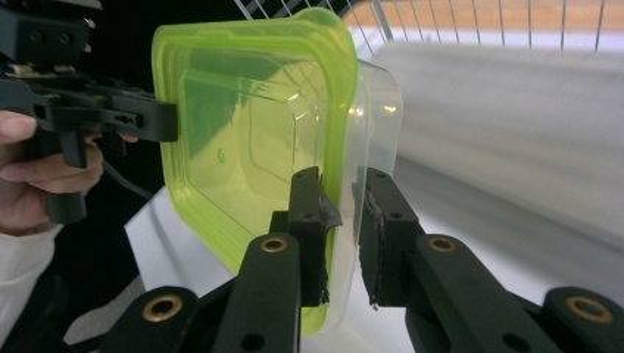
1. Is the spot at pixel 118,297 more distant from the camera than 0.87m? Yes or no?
Yes.
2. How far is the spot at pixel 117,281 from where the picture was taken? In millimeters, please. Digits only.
1297
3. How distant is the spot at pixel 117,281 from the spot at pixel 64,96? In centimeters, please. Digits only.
137.8
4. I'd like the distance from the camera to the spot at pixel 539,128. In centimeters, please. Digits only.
25.2
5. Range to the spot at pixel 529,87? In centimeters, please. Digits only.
27.9
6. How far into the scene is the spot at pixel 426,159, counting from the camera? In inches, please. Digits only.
11.7
